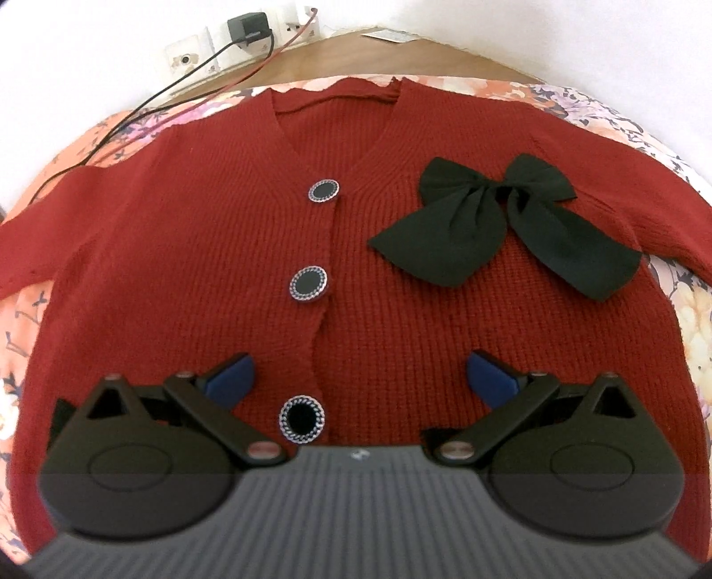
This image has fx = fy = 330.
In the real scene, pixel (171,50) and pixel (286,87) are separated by 9 in, point to point.
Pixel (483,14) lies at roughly 14 in from the camera.
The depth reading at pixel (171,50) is 13 in.
